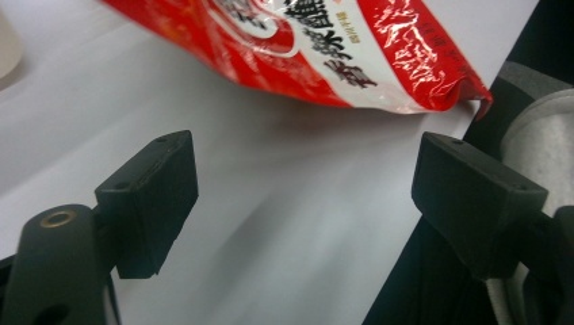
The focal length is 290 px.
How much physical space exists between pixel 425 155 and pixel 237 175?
0.08 m

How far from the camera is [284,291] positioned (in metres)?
0.11

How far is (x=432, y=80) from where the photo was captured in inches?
6.74

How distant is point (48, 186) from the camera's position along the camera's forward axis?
124 mm

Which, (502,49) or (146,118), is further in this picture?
(502,49)

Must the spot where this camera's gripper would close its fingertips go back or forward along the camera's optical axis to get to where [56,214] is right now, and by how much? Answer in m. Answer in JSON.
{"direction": "back", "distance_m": 0.041}

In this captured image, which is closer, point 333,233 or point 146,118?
point 333,233

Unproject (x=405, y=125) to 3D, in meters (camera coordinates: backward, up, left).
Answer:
(-0.168, 0.022, -0.068)

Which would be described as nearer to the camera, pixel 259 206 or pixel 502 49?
pixel 259 206

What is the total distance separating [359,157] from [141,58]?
0.14 metres

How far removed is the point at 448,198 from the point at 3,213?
16.3cm

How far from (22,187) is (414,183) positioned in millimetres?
157

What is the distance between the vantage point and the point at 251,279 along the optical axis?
0.374 ft

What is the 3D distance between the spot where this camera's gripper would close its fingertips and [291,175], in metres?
0.04

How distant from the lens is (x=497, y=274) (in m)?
0.07

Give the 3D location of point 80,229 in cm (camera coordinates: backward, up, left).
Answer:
(-6.2, -1.4, 4.4)

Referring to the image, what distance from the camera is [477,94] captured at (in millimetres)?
174

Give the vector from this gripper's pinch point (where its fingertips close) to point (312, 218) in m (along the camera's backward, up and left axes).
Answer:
(-0.023, -0.029, -0.006)

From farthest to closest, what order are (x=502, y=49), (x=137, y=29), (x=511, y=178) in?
(x=502, y=49)
(x=137, y=29)
(x=511, y=178)

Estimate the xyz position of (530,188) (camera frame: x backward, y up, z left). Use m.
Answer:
(-0.068, -0.006, -0.057)

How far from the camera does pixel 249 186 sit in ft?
0.44

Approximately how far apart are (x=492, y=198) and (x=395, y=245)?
0.06 meters

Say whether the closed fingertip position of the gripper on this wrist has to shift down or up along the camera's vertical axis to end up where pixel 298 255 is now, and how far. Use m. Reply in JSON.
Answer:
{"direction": "down", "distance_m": 0.043}

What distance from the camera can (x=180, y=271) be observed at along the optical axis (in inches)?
4.42

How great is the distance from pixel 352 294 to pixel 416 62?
138 millimetres

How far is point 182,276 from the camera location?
111 mm

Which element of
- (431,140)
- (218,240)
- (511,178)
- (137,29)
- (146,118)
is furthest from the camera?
(137,29)
